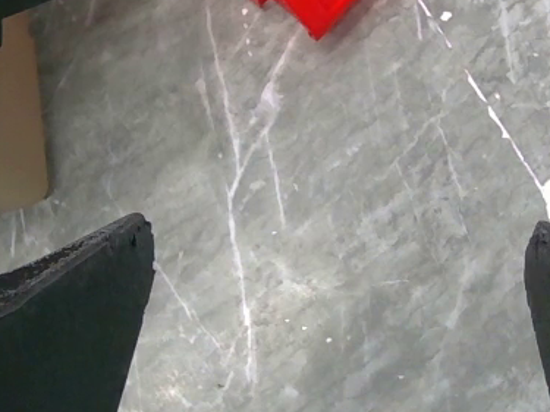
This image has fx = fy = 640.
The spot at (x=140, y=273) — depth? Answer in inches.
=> 5.8 inches.
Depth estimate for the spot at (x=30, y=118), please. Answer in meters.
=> 0.383 meters.
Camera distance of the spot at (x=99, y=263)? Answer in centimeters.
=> 12.4 centimeters.
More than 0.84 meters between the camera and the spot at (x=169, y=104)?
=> No.
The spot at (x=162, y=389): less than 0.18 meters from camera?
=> No.
